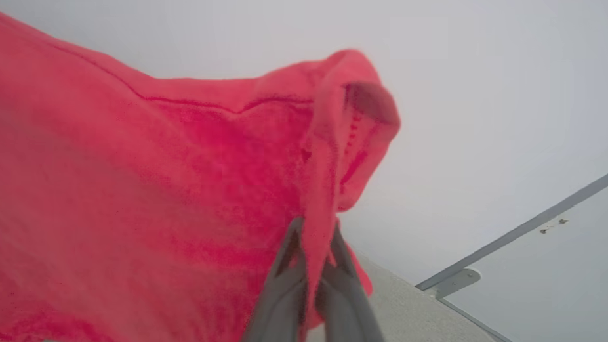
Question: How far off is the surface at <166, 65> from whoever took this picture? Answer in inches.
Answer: Approximately 21.6in.

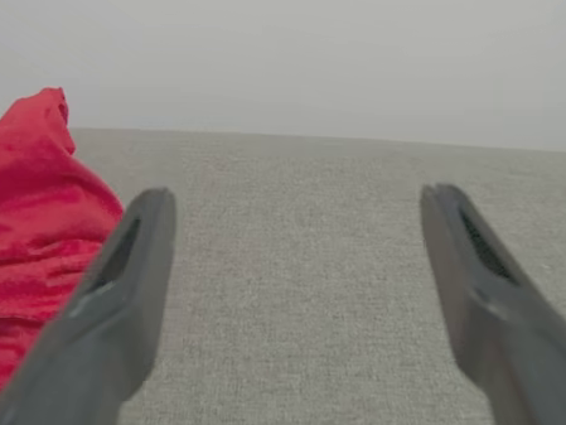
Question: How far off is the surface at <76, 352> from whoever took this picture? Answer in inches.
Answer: Approximately 2.9in.

